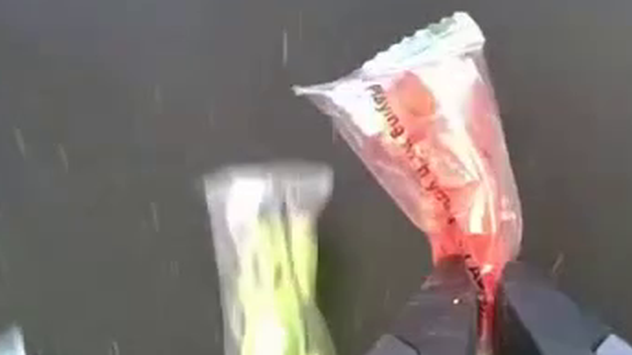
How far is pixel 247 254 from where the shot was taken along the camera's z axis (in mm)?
167

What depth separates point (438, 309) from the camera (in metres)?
0.079

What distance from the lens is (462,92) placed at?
4.10 inches

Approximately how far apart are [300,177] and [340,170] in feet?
0.039

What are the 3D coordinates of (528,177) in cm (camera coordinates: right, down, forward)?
(5.2, 0.0, 13.9)

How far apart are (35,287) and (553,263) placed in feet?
0.532

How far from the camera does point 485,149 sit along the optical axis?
0.336 ft

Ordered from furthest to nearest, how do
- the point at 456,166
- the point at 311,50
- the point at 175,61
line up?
the point at 175,61
the point at 311,50
the point at 456,166

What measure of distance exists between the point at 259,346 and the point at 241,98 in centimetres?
6.9

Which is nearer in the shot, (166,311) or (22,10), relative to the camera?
(166,311)

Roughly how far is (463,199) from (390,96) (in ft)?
0.075

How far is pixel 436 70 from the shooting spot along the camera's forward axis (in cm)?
10.6

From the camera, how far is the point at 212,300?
17.8 cm

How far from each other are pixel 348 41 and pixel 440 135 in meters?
0.069

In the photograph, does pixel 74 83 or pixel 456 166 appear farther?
pixel 74 83

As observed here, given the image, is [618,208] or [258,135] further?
[258,135]

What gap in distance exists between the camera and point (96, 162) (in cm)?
20.0

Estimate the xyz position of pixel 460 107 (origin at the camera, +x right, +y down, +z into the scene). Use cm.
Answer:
(2.6, -1.2, 10.3)

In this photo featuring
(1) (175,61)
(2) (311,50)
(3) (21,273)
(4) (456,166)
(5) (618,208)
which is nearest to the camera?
(4) (456,166)

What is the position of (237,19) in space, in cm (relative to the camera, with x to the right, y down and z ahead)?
(-2.1, -4.6, 18.0)

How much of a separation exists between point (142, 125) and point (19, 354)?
0.273ft

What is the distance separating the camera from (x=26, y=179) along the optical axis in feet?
0.699

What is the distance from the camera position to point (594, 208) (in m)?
0.132
